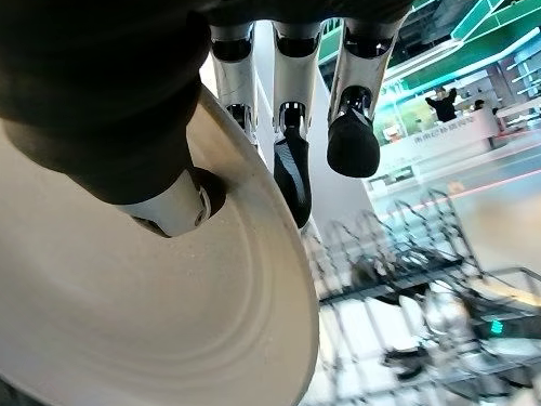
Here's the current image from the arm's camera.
Let me know the depth of the point at (90, 389).
18.4 cm.
Quick one: depth of the point at (240, 341)?
15.3 cm.
Who's closer to the camera, the point at (161, 309) or the point at (50, 139)?
The point at (50, 139).
The point at (52, 208) — depth?
16.0 cm.
The point at (23, 219) vs the point at (187, 112): is the first one farther from the camera? Reply YES or NO.
YES.
Quick check: how far is the point at (161, 309) from the point at (240, 341)?
4.5 cm.
